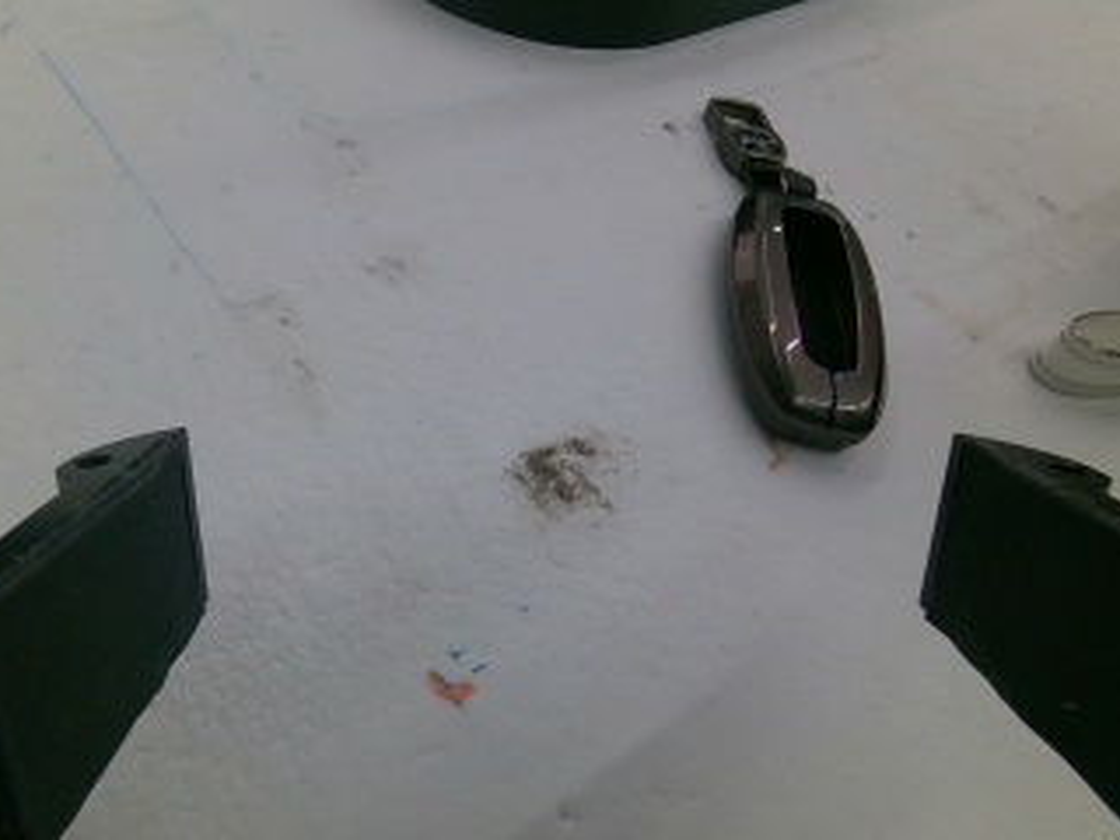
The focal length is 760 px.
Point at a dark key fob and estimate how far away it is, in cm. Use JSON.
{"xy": [803, 288], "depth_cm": 20.2}
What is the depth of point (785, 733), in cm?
14.4
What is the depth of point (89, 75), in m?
0.232
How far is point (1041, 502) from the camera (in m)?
0.078
